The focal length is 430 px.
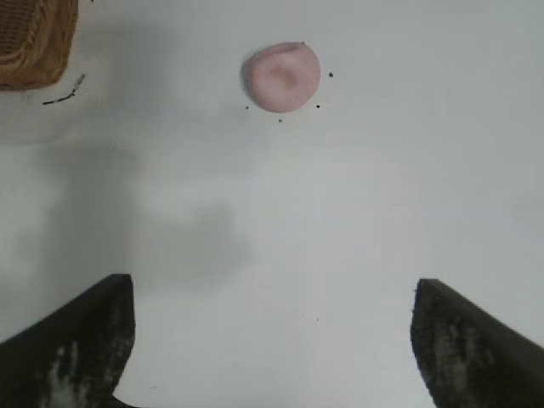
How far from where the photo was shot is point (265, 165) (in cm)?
39.0

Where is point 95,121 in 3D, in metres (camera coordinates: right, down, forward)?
(-0.167, -0.068, 0.409)

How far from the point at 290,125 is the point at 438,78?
145 mm

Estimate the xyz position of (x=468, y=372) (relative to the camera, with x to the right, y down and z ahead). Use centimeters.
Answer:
(4.1, 3.8, 9.4)

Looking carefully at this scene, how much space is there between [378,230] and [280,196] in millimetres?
89

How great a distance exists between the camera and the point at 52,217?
1.259 ft

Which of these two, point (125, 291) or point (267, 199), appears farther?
point (267, 199)

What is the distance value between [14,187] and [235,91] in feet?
0.710

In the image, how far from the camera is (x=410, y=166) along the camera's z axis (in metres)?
0.384

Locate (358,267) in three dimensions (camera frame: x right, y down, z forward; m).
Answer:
(0.069, 0.060, 0.361)

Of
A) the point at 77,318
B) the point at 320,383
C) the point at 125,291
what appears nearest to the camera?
the point at 77,318

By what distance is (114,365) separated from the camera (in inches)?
4.26

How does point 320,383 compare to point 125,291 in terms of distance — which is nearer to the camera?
point 125,291

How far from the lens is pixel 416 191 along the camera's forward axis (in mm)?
377

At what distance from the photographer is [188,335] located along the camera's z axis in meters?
0.352

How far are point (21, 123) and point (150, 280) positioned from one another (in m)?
0.197

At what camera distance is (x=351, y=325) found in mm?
349

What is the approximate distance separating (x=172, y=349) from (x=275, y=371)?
8.3 centimetres

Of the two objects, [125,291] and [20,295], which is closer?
[125,291]

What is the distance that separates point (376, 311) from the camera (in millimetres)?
351

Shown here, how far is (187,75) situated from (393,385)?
325 mm

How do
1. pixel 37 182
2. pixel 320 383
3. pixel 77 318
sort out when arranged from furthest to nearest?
pixel 37 182 → pixel 320 383 → pixel 77 318

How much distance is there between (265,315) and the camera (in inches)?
13.91
